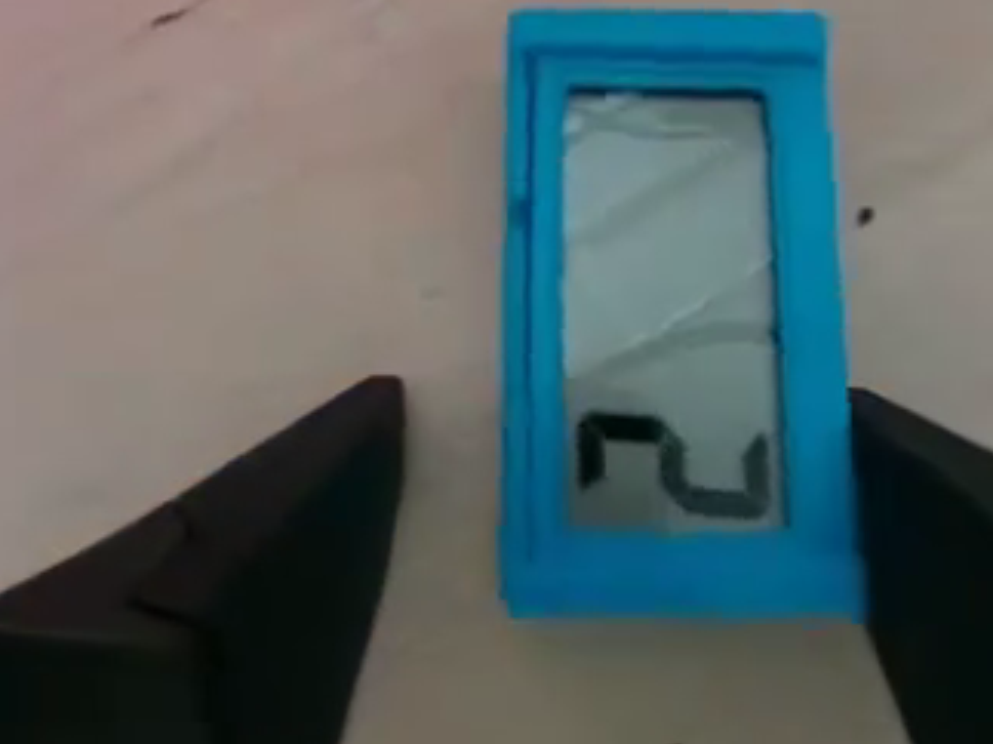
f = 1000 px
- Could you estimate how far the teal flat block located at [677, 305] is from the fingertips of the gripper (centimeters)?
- 2.1 cm.
